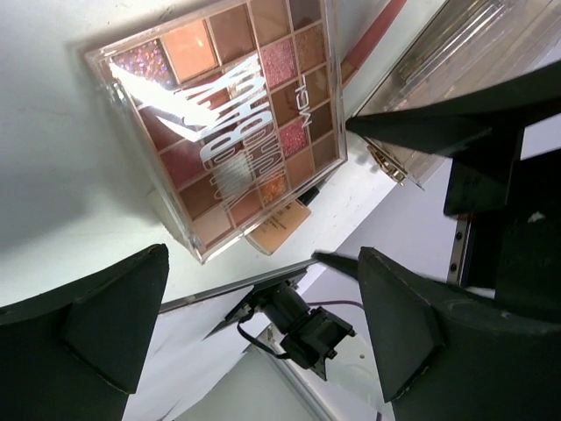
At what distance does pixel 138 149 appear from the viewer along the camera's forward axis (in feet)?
0.433

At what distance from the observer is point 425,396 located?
0.267 feet

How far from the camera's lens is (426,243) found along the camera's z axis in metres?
0.722

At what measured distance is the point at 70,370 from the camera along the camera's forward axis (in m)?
0.080

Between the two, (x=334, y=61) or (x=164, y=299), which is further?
(x=164, y=299)

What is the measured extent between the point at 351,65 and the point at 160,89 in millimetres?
142

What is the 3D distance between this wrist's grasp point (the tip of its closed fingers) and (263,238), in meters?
0.132

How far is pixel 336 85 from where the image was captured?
18.2 centimetres

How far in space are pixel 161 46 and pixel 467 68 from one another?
11.69 inches

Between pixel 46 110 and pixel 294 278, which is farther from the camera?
pixel 294 278

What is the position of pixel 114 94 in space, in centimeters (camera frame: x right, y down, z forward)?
(-5.5, -4.1, 11.8)

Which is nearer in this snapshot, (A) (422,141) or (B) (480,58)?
(A) (422,141)

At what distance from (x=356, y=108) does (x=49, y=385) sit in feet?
0.915

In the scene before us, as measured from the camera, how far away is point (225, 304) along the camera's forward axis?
438 millimetres

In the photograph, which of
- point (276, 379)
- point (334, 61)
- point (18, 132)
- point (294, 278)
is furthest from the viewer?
point (276, 379)

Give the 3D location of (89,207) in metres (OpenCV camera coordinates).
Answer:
(-0.087, -0.003, 0.161)

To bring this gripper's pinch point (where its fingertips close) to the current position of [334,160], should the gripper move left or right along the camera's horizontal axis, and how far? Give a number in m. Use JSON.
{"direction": "right", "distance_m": 0.042}

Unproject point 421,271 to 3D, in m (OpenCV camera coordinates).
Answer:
(0.314, 0.123, 0.730)

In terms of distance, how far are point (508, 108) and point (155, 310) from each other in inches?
7.18

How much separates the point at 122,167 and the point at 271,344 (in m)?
0.797

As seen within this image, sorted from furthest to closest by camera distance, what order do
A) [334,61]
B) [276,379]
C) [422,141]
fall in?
[276,379], [422,141], [334,61]

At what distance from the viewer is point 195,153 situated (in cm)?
14.5

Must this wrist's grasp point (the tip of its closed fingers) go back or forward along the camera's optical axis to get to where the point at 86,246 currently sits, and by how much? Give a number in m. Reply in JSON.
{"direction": "forward", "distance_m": 0.029}

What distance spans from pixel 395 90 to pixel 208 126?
0.702 feet

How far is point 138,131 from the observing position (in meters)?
0.127

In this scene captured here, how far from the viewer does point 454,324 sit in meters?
0.068

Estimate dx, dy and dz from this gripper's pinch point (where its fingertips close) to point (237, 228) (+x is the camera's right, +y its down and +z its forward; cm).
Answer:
(-1.4, -0.9, 3.4)
